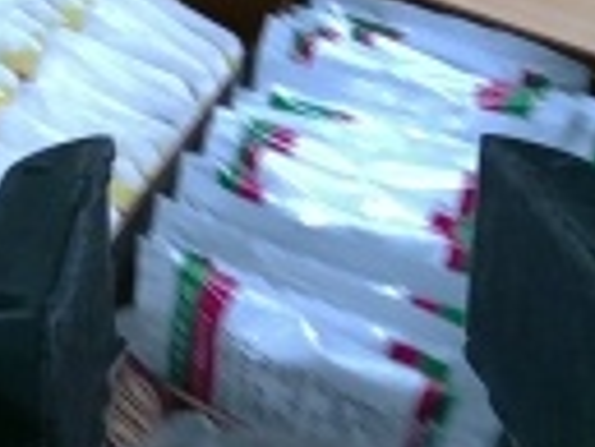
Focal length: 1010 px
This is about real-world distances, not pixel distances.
Going straight from the spot at pixel (131, 394) to the spot at pixel (592, 241) covers 14.4 centimeters.
Going straight from the spot at pixel (177, 182) to the spot at pixel (357, 343) covers 7.1 centimeters.
Going straight from the spot at pixel (315, 209) to the spot at pixel (76, 103) covers 9.2 centimeters.
Between the spot at pixel (131, 394) and the spot at pixel (177, 182), the one that comes first in depth is the spot at pixel (131, 394).
Of the two, the spot at pixel (357, 343) and the spot at pixel (592, 241), the farther is the spot at pixel (357, 343).
Judging by eye, the spot at pixel (76, 103) is 28.5 centimeters from the camera.
Out of the spot at pixel (315, 209) and the spot at pixel (122, 158), the one further from the camera is the spot at pixel (122, 158).
